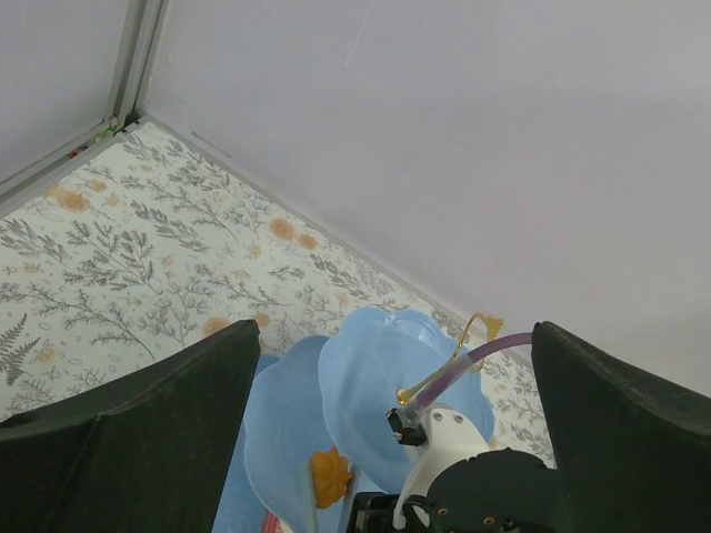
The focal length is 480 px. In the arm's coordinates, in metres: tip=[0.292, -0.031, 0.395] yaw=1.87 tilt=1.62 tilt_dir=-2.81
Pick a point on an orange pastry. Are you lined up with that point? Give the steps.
Orange pastry: pixel (328, 479)
Spot straight below the gripper: below the image
Gap right in the image ≈ 0.089 m
Gap up in the image ≈ 0.042 m
Image right, in the arm's axes = (cos(yaw), sin(yaw)) = (cos(1.87), sin(1.87)) = (-0.295, 0.956)
Image up, in the arm's axes = (-sin(yaw), cos(yaw)) = (-0.956, -0.295)
Move = gap right × image right + gap up × image up = 0.089 × (-0.295, 0.956) + 0.042 × (-0.956, -0.295) = (-0.066, 0.073) m
New position = tip + move = (0.292, -0.031) + (-0.066, 0.073) = (0.226, 0.042) m
Distance to move = √((-0.066)² + 0.073²) = 0.098 m
Lined up (within 0.02 m)? 0.098 ≥ 0.02, so no
